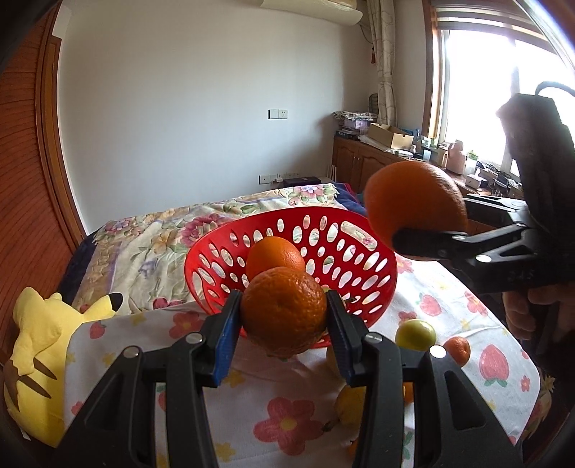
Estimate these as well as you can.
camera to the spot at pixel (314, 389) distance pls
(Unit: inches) about 7.7 inches
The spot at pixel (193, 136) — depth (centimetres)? about 153.7 centimetres
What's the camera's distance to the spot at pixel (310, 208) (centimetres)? about 34.2 centimetres
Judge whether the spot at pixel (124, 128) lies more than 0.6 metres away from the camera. yes
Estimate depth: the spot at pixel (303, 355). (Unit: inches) about 9.1 inches
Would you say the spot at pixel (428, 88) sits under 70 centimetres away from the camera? no
